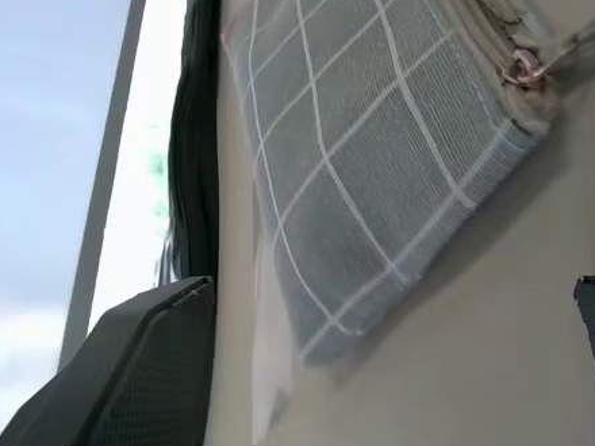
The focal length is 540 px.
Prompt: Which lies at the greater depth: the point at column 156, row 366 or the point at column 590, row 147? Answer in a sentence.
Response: Checking the point at column 156, row 366 against the point at column 590, row 147, the farther from the camera turns out to be the point at column 590, row 147.

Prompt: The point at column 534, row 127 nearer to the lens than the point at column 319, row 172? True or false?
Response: True

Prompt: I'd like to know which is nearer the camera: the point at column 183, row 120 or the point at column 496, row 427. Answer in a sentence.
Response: Between the point at column 183, row 120 and the point at column 496, row 427, the lens is nearest to the point at column 496, row 427.

